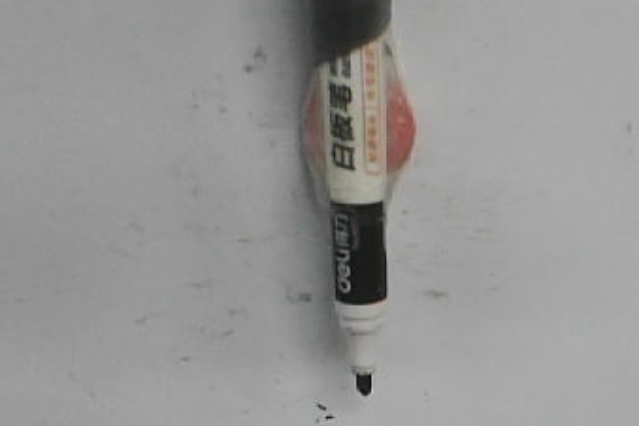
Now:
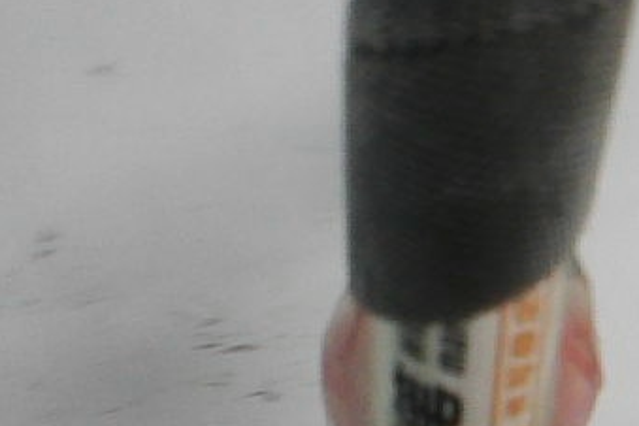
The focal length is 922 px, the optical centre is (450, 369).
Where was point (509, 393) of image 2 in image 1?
moved
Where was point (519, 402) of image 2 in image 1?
moved
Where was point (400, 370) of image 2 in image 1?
moved
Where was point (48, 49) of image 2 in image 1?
out of view
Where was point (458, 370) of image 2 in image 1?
moved
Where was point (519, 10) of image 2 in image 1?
out of view
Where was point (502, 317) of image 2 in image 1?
moved
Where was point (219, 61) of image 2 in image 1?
out of view
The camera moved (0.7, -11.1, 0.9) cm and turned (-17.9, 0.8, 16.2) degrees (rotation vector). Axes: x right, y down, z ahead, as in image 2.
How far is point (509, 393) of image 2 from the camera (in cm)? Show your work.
Same point in image 1: it moved, so can't triangulate
Estimated depth ≈ 8.1 cm
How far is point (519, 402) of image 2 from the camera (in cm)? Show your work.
Same point in image 1: it moved, so can't triangulate
Estimated depth ≈ 8.3 cm
